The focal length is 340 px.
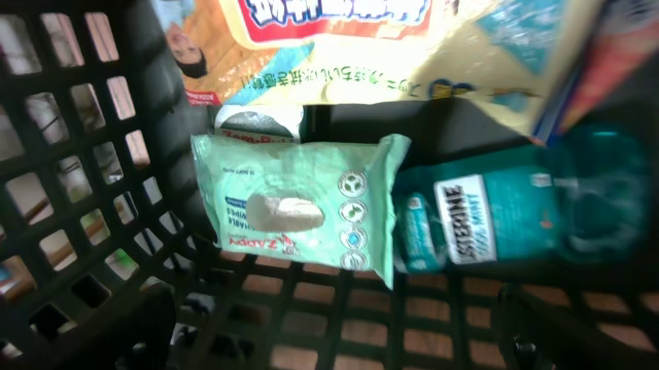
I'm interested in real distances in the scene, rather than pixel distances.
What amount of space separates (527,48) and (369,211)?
0.322 ft

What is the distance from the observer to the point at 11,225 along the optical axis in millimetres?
159

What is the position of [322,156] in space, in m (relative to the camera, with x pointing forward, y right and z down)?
(0.173, -0.005, -0.015)

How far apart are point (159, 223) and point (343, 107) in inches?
6.14

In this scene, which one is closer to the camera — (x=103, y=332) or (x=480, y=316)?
(x=103, y=332)

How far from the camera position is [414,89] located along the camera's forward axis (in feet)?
0.498

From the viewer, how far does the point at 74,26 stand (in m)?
0.175

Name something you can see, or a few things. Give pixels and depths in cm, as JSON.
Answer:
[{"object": "printed bag", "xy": [350, 42], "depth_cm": 15.0}, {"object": "wipes pack", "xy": [300, 210], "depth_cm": 17.7}, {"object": "mouthwash bottle", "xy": [494, 217], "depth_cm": 18.1}]

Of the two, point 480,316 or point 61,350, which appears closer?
point 61,350

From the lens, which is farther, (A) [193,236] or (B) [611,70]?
(A) [193,236]

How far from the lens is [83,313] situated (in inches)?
7.42

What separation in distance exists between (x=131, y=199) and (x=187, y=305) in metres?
0.079

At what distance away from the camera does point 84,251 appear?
19.2cm

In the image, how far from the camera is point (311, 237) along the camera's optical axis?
0.181m

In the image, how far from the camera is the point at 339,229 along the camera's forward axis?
0.576 ft

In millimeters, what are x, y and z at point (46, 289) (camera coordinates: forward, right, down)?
(174, -150, 55)

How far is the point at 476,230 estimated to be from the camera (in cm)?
18.5

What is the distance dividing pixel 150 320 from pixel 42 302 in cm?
14.0
